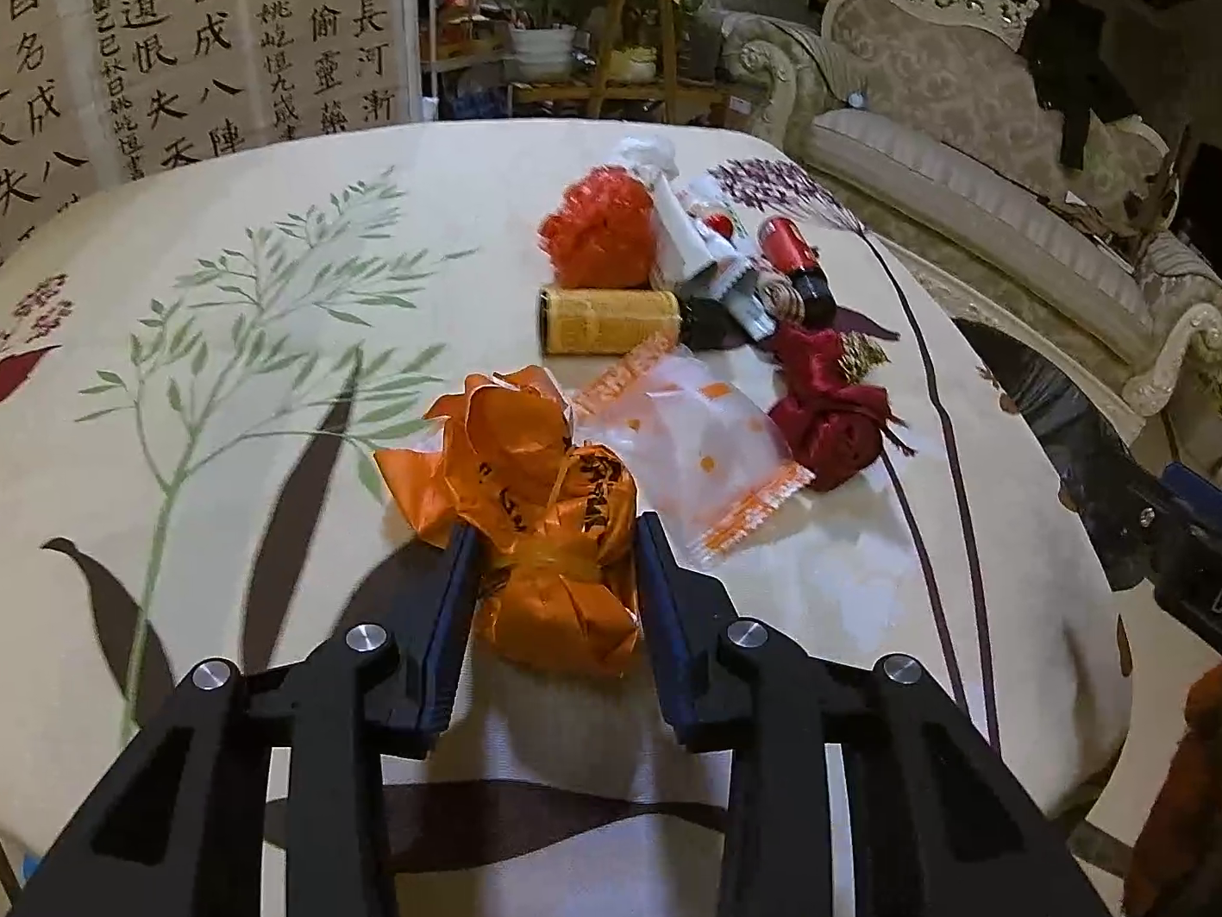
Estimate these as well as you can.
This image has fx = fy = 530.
Please work out how wide the gold can located at x=579, y=322 is.
[A] 1.3 cm
[B] 0.3 cm
[C] 0.7 cm
[D] 2.4 cm
[D] 2.4 cm
What would a ruler say the gold can located at x=579, y=322 is, lengthwise?
[A] 12.1 cm
[B] 8.0 cm
[C] 5.2 cm
[D] 3.5 cm
[C] 5.2 cm
which is nearer, the gold can located at x=579, y=322 or the orange wrapper
[A] the gold can
[B] the orange wrapper
[B] the orange wrapper
